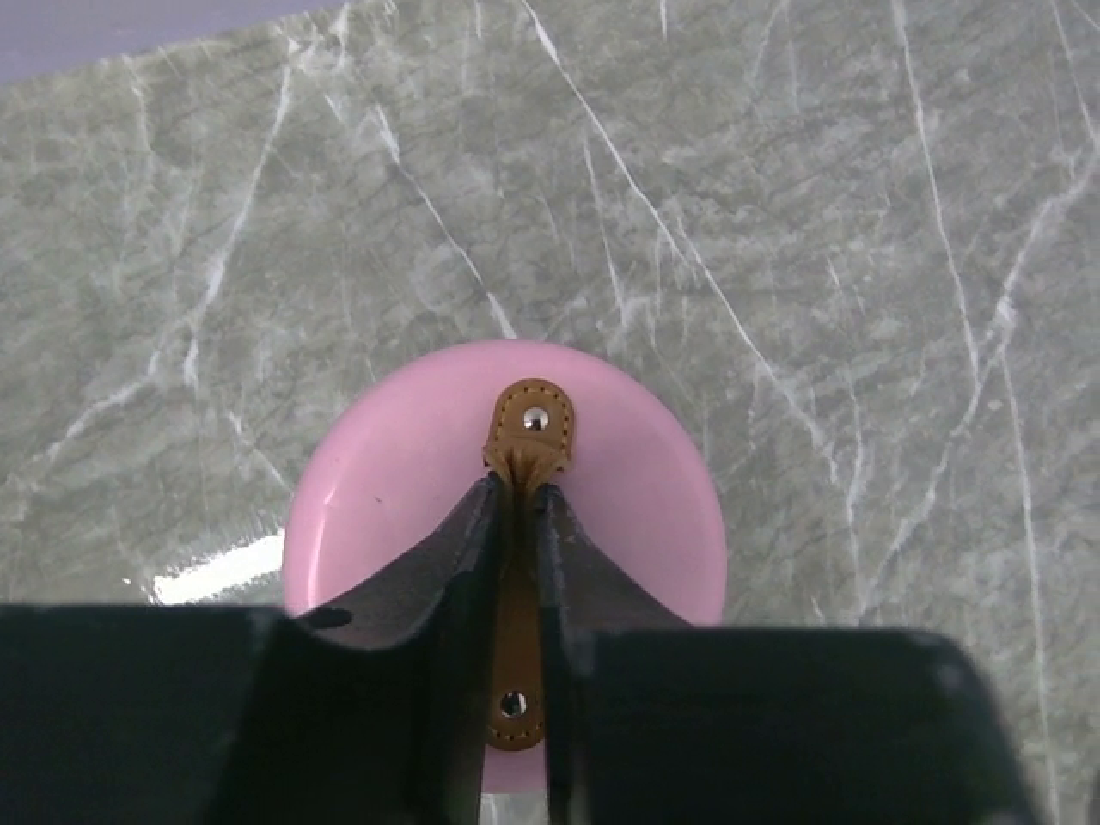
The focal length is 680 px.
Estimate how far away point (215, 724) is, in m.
0.03
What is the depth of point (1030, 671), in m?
0.35
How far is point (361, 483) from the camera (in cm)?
15.2
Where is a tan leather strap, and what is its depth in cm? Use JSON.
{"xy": [528, 447], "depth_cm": 14.9}
